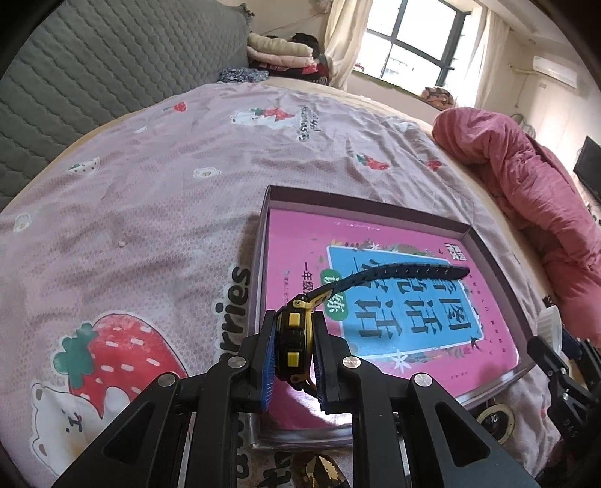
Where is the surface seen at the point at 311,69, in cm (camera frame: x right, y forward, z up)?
(11.6, 133.2, 142.6)

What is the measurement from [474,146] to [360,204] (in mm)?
779

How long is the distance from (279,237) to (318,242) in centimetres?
3.9

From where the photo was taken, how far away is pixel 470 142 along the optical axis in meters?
0.61

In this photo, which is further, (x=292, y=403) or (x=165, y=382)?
(x=292, y=403)

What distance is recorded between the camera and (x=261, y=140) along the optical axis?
0.38 m

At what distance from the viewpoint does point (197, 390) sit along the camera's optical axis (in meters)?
0.06

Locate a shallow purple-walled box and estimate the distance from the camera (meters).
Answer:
(361, 205), 0.256 meters

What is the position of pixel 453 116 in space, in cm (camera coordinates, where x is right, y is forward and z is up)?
(67.4, 68.7, 60.6)

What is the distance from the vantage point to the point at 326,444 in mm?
89

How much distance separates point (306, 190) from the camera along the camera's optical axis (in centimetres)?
24.1

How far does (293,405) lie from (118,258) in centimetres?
18.3

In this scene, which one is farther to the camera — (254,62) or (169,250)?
(254,62)

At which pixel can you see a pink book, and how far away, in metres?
[488,338], 0.178 metres

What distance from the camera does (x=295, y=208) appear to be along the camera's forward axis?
0.25 m

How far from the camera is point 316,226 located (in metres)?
0.24

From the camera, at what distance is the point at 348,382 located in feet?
0.23

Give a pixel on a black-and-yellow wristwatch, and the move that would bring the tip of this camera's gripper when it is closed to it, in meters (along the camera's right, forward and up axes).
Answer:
[293, 338], offset (-0.001, -0.034, 0.000)

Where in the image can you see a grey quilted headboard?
(113, 75)

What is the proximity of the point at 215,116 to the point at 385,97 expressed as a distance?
2.69m

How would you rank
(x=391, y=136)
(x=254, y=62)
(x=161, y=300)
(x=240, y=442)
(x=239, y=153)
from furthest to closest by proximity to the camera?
(x=254, y=62) → (x=391, y=136) → (x=239, y=153) → (x=161, y=300) → (x=240, y=442)
